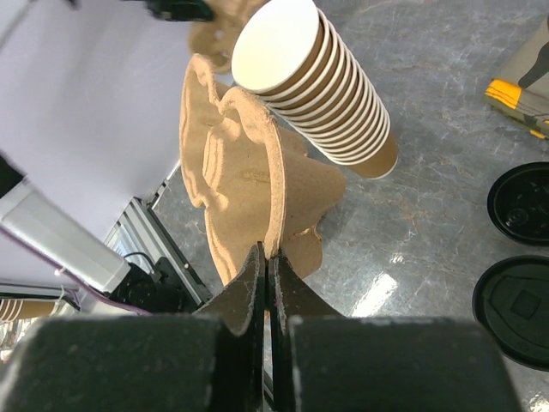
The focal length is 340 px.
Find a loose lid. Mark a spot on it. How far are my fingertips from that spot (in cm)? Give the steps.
Where the fingertips would meet: at (268, 253), depth ≈ 14.9 cm
Loose lid: at (519, 203), depth ≈ 36.0 cm
Forward = object depth - fingertip depth = 36.0 - 14.9 = 21.1 cm
Right of the fingertips ≈ 26.9 cm
Down from the fingertips ≈ -2.4 cm
Distance = sqrt(forward^2 + right^2 + down^2) = sqrt(21.1^2 + 26.9^2 + (-2.4)^2) = 34.3 cm
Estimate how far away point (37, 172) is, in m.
0.66
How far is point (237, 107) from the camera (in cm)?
16.0
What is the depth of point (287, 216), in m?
0.13
